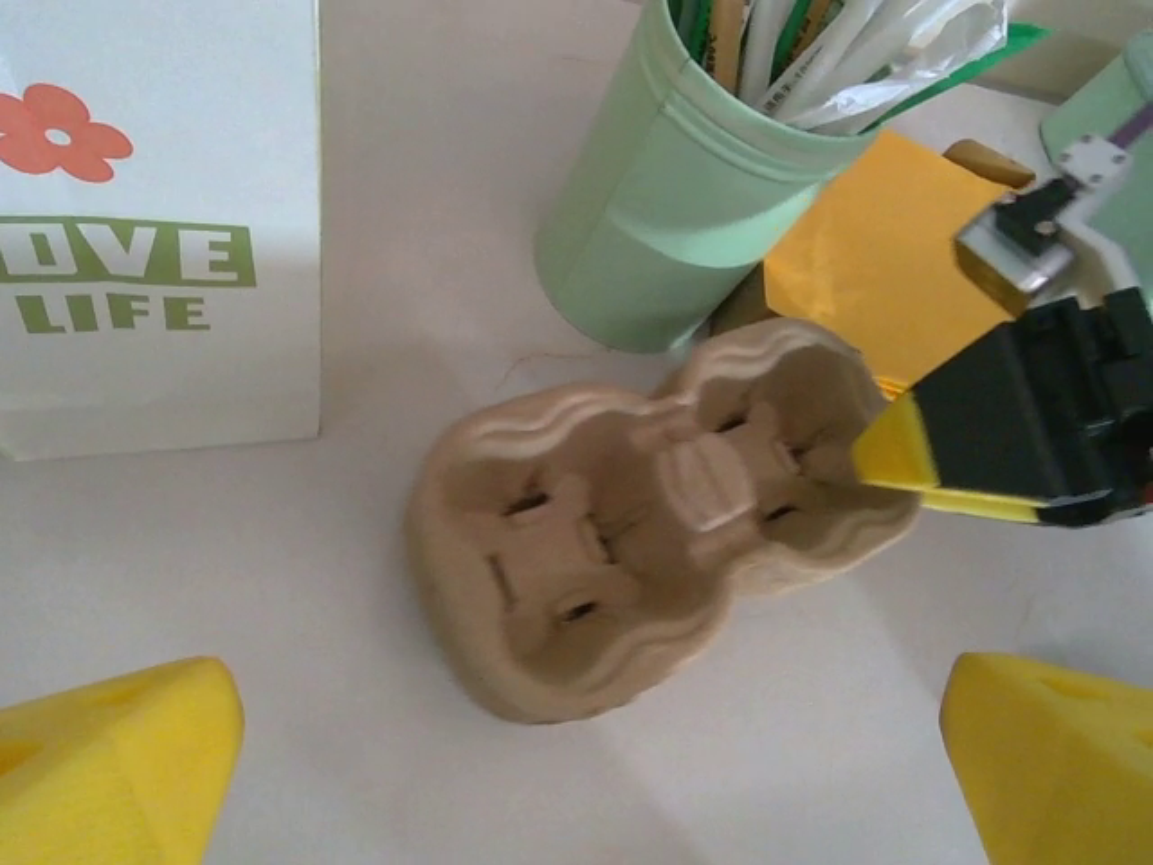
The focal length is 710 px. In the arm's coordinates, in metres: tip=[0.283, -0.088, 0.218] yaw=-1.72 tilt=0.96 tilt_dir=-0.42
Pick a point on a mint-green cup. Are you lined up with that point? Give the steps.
Mint-green cup: at (687, 184)
Spot straight below the gripper: (399, 753)
Error right in the picture ≈ 0.075 m
Error up in the picture ≈ 0.197 m
Picture right, in the arm's axes = (cos(yaw), sin(yaw)) = (cos(-1.72), sin(-1.72)) = (-0.149, -0.989)
Picture up, in the arm's axes = (-sin(yaw), cos(yaw)) = (0.989, -0.149)
Move = error right * picture right + error up * picture up = 0.075 * (-0.149, -0.989) + 0.197 * (0.989, -0.149) = (0.184, -0.104) m
New position = tip + move = (0.283, -0.088) + (0.184, -0.104) = (0.467, -0.192) m
Length of the move = sqrt(0.184^2 + (-0.104)^2) = 0.211 m
Lined up (within 0.02 m)? 0.211 >= 0.02, so no
